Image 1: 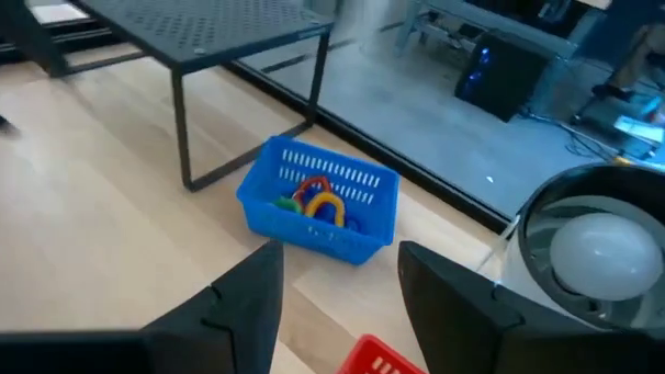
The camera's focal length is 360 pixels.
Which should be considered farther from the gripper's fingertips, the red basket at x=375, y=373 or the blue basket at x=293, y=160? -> the blue basket
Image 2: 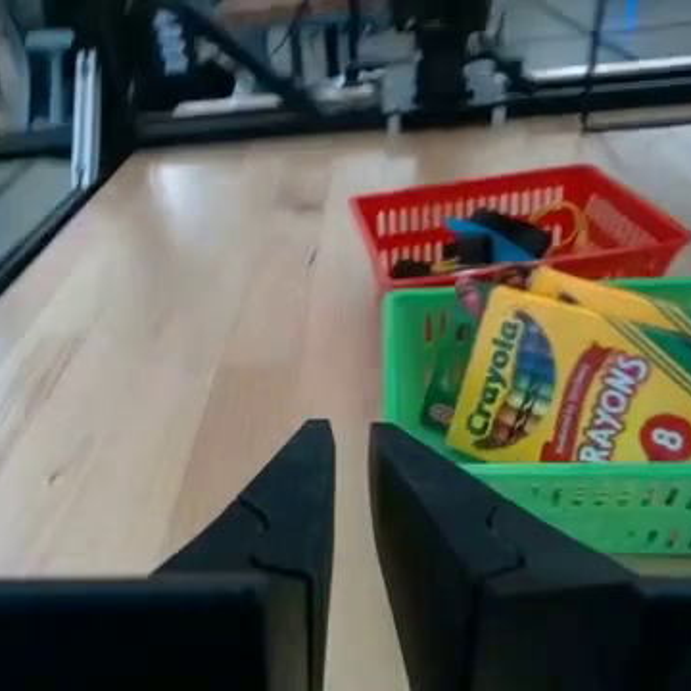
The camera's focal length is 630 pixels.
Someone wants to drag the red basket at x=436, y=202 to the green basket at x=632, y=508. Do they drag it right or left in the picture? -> right
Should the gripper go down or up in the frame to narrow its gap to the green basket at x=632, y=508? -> down
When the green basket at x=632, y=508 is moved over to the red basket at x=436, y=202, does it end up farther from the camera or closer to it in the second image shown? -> farther
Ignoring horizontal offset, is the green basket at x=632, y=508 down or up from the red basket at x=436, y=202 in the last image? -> down
